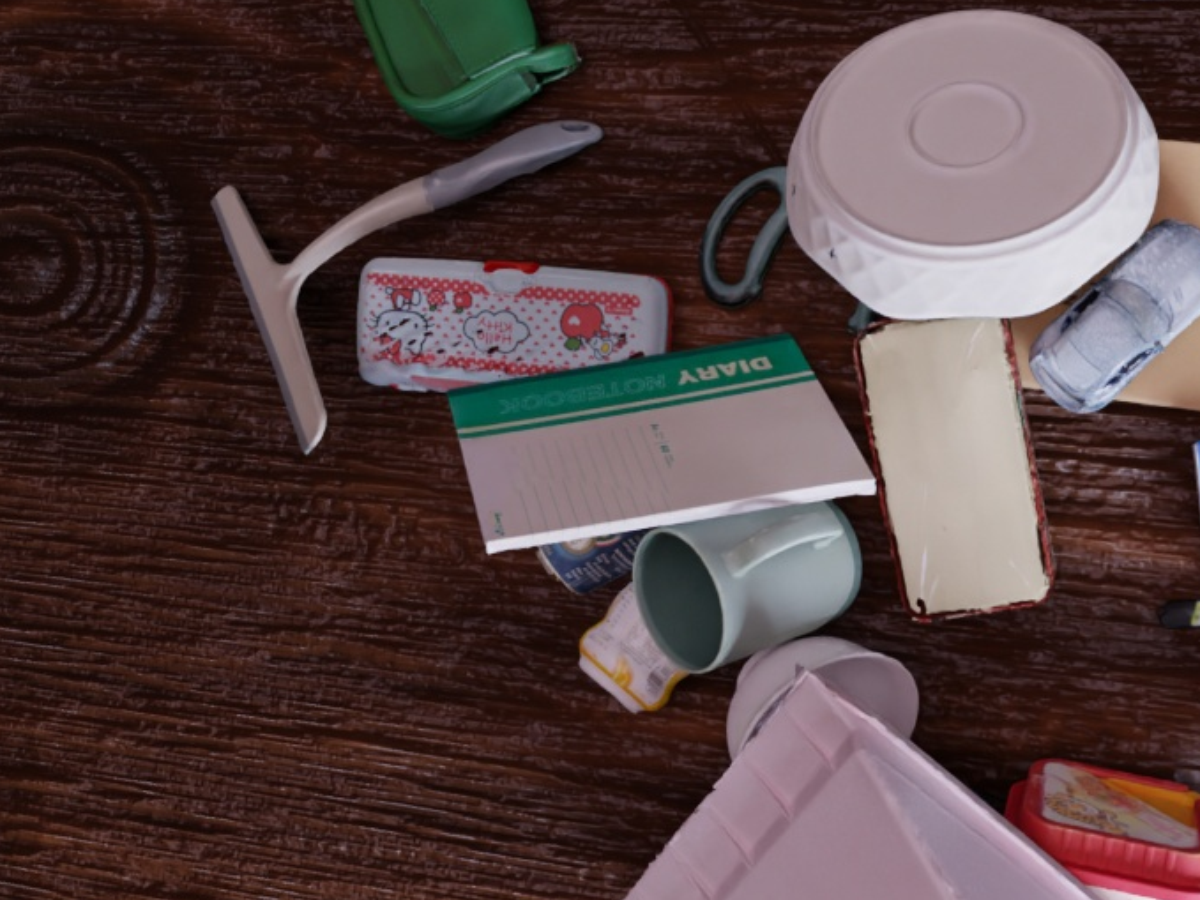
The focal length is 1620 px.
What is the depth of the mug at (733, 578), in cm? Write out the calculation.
Endpoints: (640, 612), (857, 540)
Physical size ≈ 12.5 cm
Size in the image = √((857 − 640)² + (612 − 540)²) = 229 px
Distance = focal length × physical size / size in the image = 1620 × 12.5 / 229 = 88.4 cm
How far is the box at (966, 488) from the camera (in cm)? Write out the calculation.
Endpoints: (926, 321), (983, 614)
Physical size ≈ 16.5 cm
Size in the image = √((983 − 926)² + (614 − 321)²) = 298 px
Distance = focal length × physical size / size in the image = 1620 × 16.5 / 298 = 89.7 cm
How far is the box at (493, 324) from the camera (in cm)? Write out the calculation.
Endpoints: (356, 322), (668, 334)
Physical size ≈ 19.2 cm
Size in the image = √((668 − 356)² + (334 − 322)²) = 312 px
Distance = focal length × physical size / size in the image = 1620 × 19.2 / 312 = 99.7 cm
